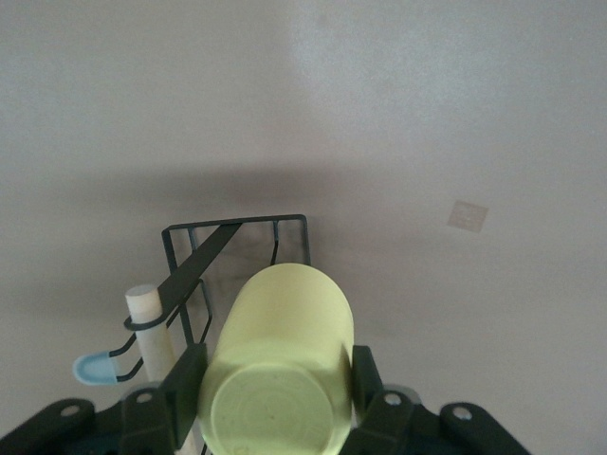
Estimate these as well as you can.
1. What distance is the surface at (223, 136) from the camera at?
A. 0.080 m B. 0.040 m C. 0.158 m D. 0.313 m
D.
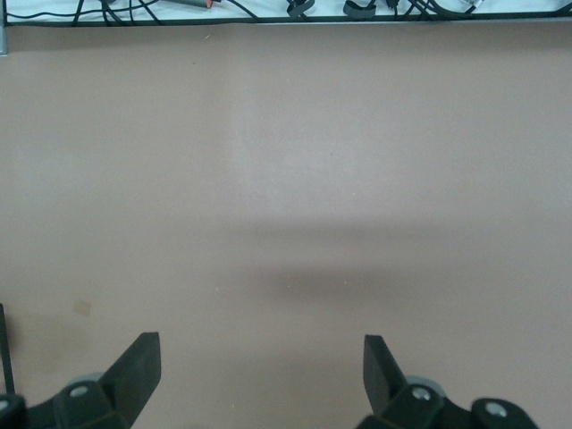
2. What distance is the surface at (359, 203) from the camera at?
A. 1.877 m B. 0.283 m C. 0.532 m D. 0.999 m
C.
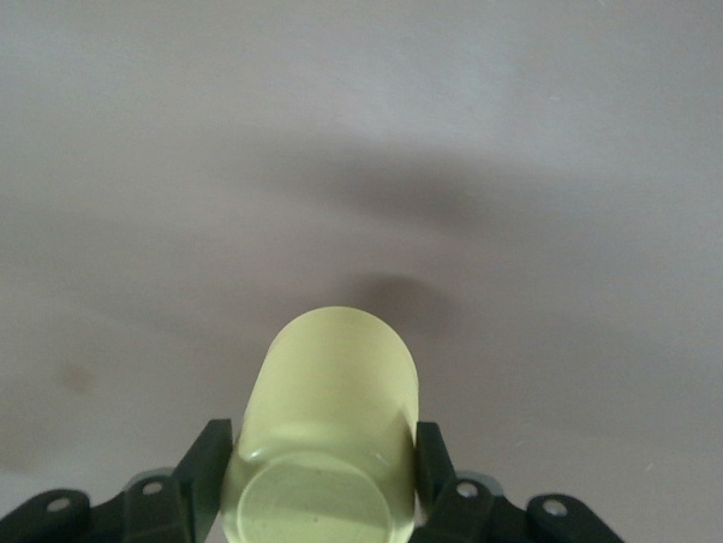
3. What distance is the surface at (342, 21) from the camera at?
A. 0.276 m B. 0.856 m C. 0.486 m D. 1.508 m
A.
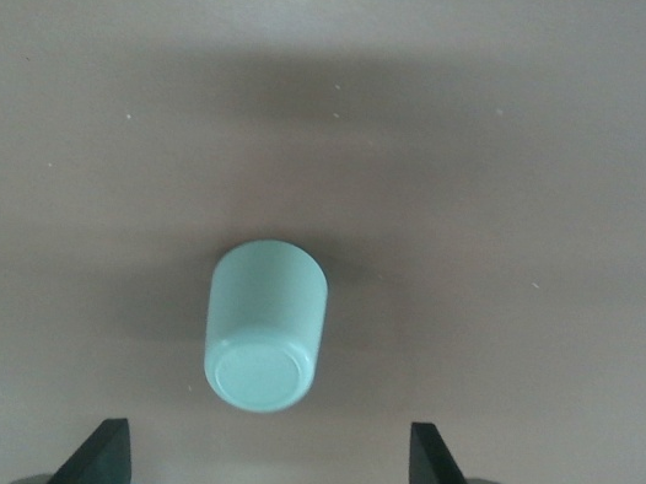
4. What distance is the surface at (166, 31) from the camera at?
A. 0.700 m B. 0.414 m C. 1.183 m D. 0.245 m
D.
